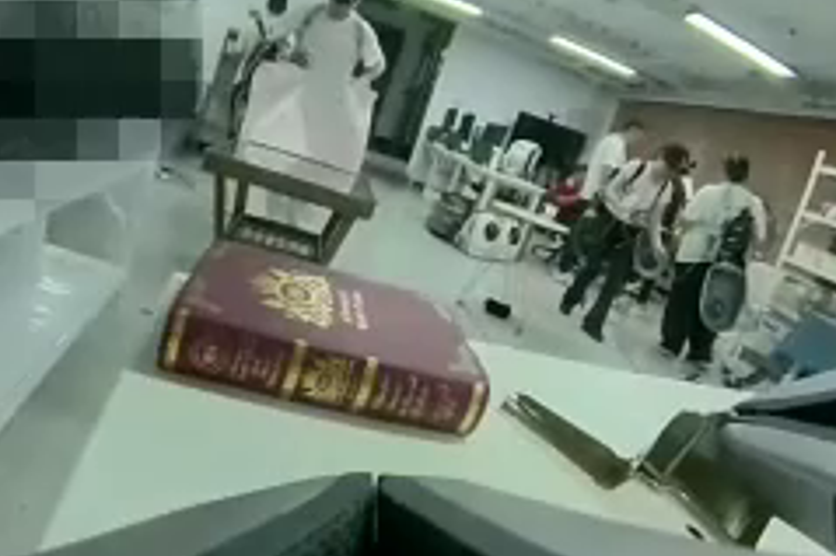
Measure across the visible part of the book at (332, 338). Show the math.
Real size ≈ 21.3 cm
Edge pixels: (177, 301), (483, 375)
Size in pixels = √((483 − 177)² + (375 − 301)²) = 315 px
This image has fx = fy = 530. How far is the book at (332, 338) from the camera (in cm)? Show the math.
Depth = focal length × real size ÷ size in pixels = 530 × 21.3 ÷ 315 = 35.8 cm
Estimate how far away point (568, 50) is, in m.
4.907
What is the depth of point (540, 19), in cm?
474.8
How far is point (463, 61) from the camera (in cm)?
489.6
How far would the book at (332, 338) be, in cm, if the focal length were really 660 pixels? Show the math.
Depth = focal length × real size ÷ size in pixels = 660 × 21.3 ÷ 315 = 44.6 cm
